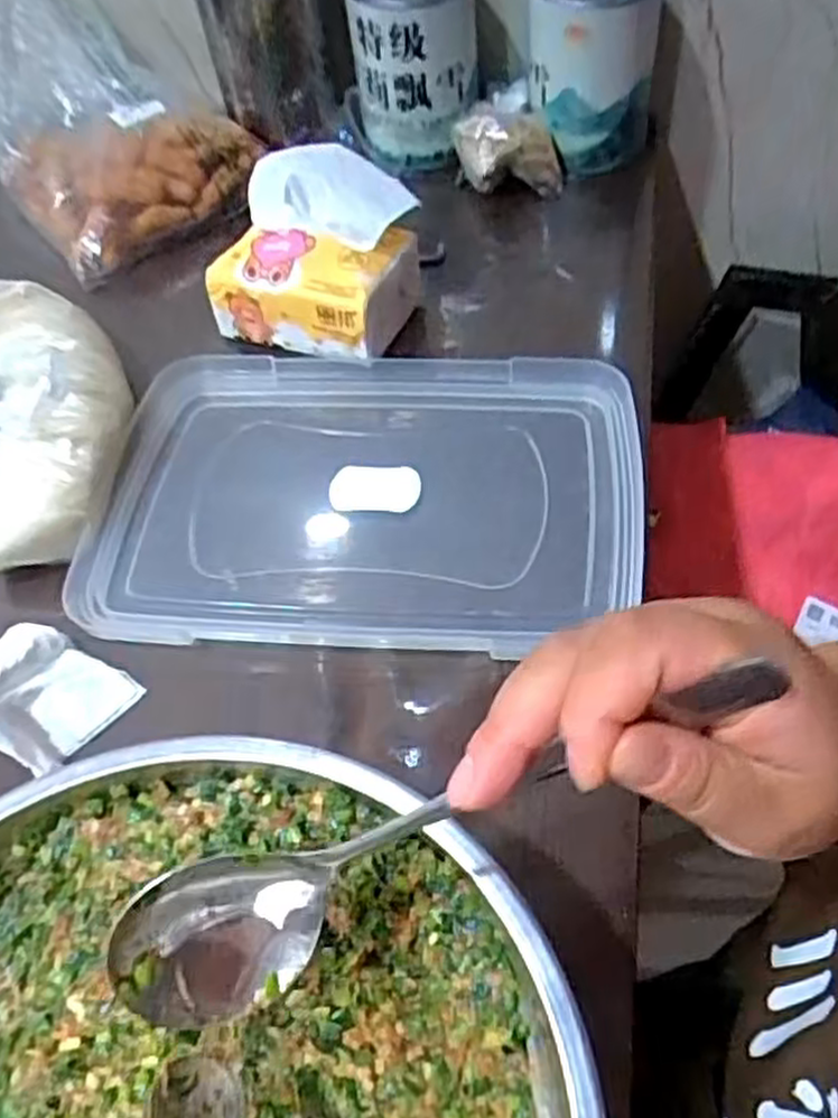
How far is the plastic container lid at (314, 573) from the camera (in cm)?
49.6
